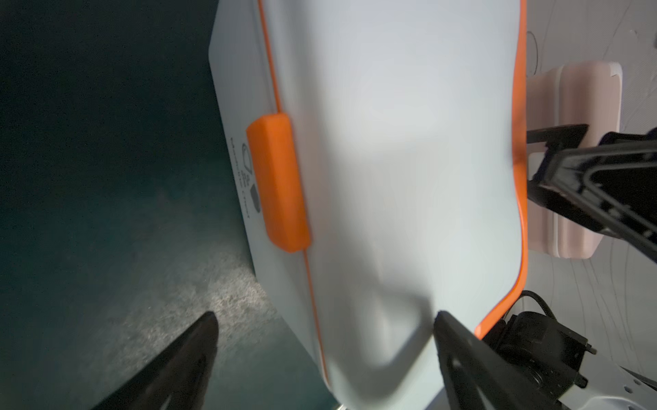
Input: how much the gripper must go left-right, up-down and front-back for touching the orange clasp near (281, 183)? Give it in centimetres. Just the number. Use signs: + is left and up and forward.
Output: (+2, +6, +1)
